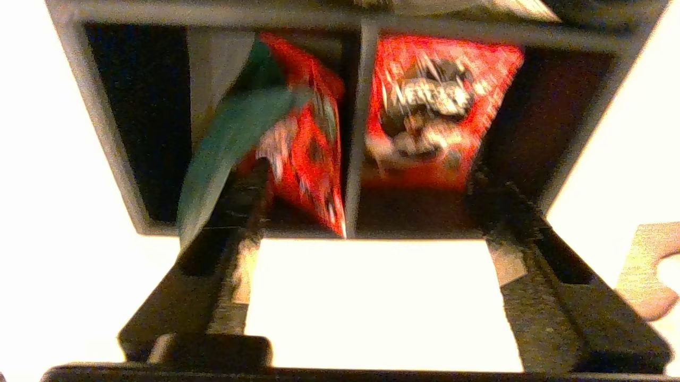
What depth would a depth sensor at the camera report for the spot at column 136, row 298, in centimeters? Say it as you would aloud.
Thirty-two centimetres.
